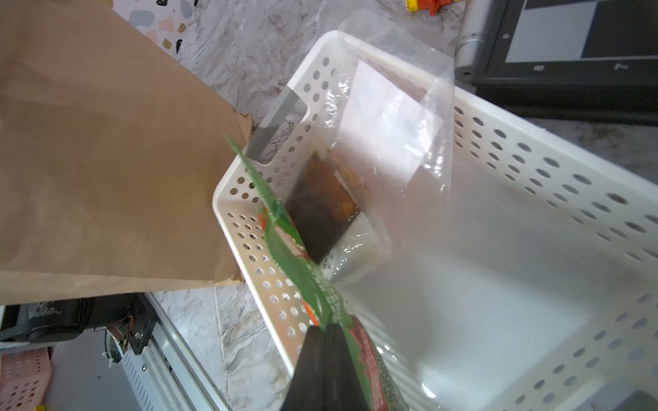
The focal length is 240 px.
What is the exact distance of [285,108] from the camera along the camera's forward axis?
9.42 inches

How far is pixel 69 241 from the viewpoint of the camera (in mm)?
177

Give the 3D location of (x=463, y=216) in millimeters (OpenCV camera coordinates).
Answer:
(115, 9, 204)

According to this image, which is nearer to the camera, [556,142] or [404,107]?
[556,142]

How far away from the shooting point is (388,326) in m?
0.216

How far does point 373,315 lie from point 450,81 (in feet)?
0.614

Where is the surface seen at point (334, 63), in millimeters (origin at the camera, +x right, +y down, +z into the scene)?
(6, -134, 237)

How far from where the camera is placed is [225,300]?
33.3 cm

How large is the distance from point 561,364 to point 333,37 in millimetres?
282

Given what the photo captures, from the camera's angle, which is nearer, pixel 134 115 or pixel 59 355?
pixel 134 115

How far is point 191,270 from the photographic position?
0.261 metres

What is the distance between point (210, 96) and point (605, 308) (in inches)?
16.55

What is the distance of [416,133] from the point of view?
0.533ft

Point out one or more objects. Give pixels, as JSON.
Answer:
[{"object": "clear pouch", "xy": [388, 138]}]

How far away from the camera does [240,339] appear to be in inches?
12.01

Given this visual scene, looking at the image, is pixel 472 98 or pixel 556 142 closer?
pixel 556 142

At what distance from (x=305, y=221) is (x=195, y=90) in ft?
0.680

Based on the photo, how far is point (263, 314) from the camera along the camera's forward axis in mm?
191
